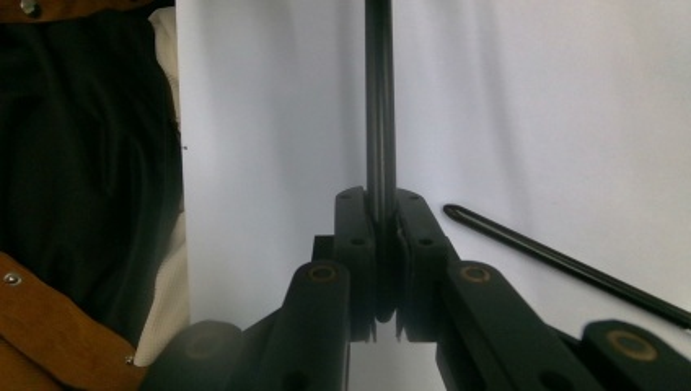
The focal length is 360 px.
The camera's distance to point (334, 121) comes out to 17.5 cm.
Looking through the camera, the brush handle at (378, 123) is about 9.4 cm away.
distance from point (158, 202) to the brush handle at (378, 123) is roughly 21.8 cm
Of point (103, 23) and point (158, 202), the one in front from the camera's view is point (158, 202).
The camera sees point (667, 292) at a depth of 14.4 cm.
